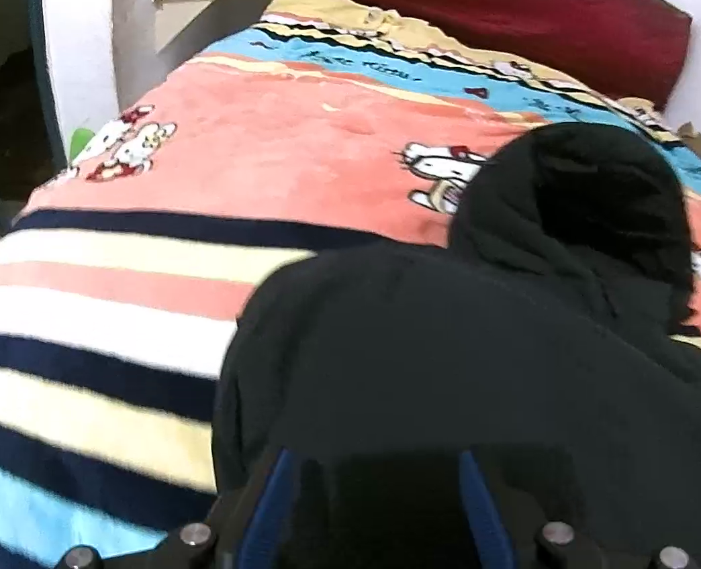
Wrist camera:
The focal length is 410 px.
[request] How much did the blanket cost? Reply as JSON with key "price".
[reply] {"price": "can't tell from the photo"}
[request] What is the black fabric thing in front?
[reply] A hooded garment, like a hoodie
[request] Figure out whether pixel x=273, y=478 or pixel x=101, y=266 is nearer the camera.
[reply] pixel x=273, y=478
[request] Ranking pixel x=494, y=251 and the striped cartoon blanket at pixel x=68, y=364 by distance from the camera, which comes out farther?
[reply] pixel x=494, y=251
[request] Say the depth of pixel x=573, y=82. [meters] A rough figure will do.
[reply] 1.10
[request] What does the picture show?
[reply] A gripper's two blue-faced fingers are in front of a black hooded garment lying on a bed with a colorful striped cartoon blanket.
